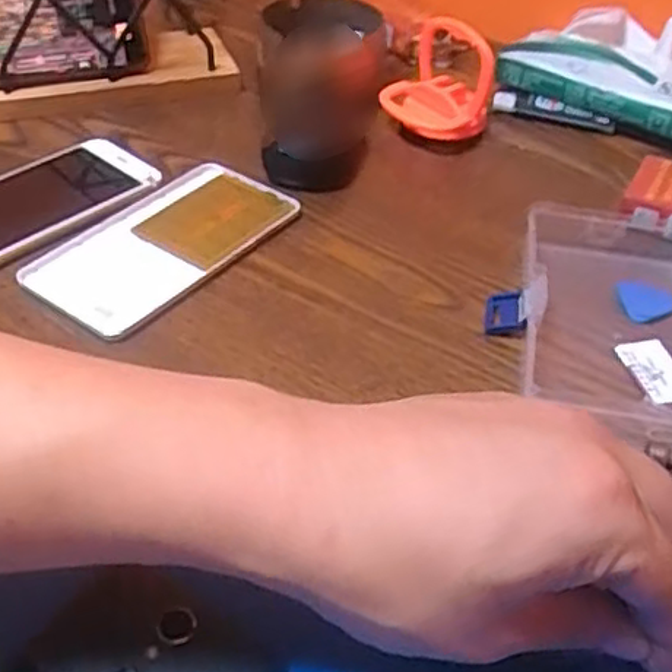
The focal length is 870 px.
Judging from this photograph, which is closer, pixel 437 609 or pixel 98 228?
pixel 437 609

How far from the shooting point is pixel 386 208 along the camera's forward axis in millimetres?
497

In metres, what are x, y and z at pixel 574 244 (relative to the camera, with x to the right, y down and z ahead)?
(0.128, -0.049, 0.472)

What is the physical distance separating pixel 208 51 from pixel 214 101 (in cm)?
3.4

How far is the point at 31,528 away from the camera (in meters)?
0.218

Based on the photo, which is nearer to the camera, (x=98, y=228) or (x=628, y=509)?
(x=628, y=509)

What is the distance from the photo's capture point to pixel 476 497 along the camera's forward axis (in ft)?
0.749

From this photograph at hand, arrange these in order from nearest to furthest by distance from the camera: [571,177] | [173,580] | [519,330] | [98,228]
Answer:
[173,580] < [519,330] < [98,228] < [571,177]

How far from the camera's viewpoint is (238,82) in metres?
0.594

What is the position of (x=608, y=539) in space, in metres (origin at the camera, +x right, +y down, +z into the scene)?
(0.071, 0.053, 0.229)

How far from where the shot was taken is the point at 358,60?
1.868 ft

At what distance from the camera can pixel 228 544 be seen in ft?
0.740

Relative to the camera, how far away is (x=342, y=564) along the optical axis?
0.745 feet

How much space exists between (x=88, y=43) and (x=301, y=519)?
0.435 meters

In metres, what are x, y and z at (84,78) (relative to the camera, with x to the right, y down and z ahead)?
(-0.165, -0.169, 0.563)

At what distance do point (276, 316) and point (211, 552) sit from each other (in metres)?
0.209

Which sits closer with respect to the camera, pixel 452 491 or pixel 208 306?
pixel 452 491

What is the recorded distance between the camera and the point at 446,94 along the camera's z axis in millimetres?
541

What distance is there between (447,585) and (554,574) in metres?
0.028

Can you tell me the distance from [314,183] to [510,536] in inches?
12.68

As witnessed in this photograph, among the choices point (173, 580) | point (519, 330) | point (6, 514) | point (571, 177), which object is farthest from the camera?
point (571, 177)

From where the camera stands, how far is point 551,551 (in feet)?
0.741

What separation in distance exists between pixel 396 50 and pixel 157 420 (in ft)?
1.610
